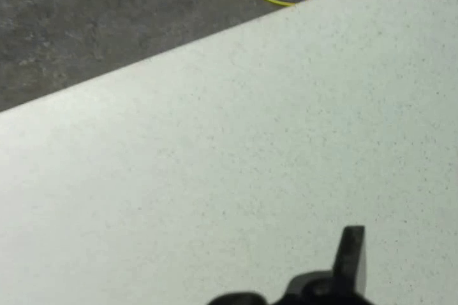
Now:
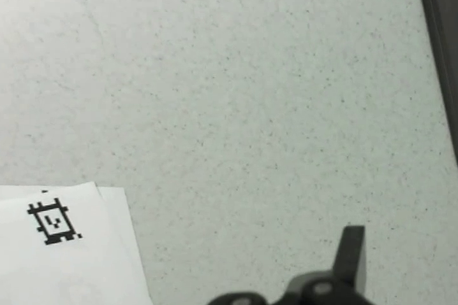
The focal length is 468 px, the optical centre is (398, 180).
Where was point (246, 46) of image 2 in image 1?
hidden
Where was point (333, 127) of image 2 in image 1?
out of view
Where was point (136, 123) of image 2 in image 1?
out of view
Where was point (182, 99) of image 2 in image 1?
hidden
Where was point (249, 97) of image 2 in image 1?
hidden
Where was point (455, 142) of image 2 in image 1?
out of view
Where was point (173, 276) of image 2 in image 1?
out of view
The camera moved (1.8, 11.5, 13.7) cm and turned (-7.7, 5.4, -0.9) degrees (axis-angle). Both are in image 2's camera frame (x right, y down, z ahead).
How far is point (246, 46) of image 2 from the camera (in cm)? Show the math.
Match in image 1: hidden, so can't triangulate
Depth by eye: about 34.0 cm
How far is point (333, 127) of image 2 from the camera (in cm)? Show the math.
Match in image 1: out of view, so can't triangulate
Depth by eye: about 35.3 cm
